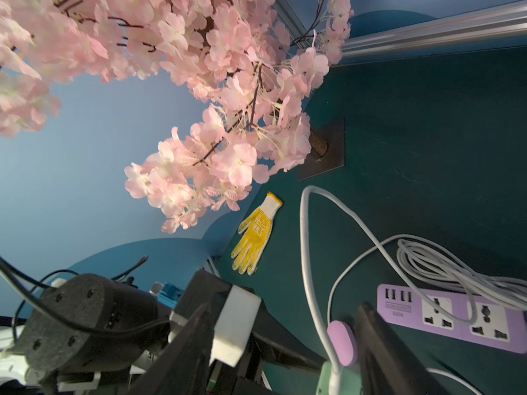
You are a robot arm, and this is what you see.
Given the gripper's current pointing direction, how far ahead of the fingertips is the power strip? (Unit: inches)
4.0
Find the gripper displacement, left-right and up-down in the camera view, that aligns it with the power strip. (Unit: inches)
9.6 right, 6.2 down
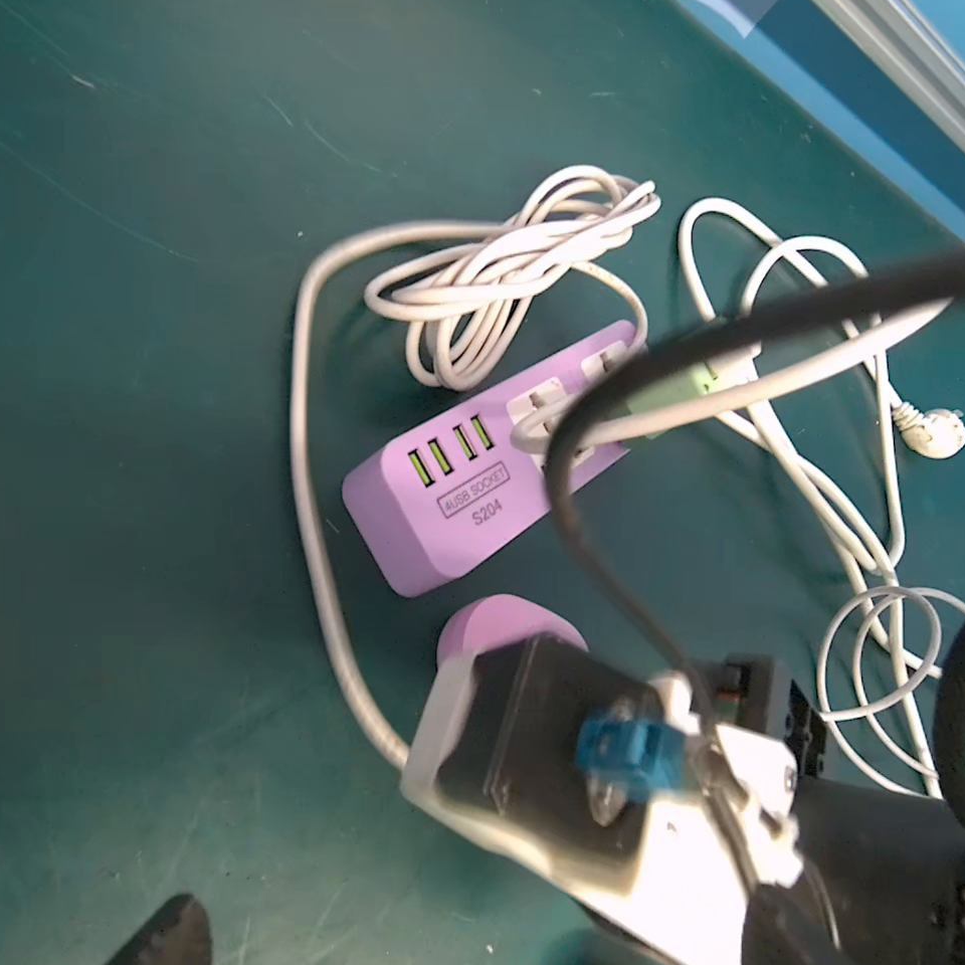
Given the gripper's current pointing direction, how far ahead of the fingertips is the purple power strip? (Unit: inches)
5.5
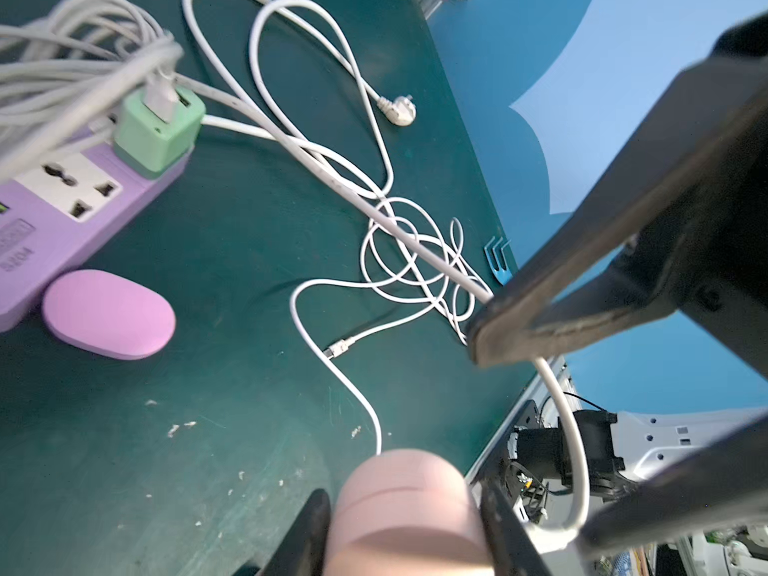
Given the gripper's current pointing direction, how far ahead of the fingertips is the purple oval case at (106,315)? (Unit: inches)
4.0
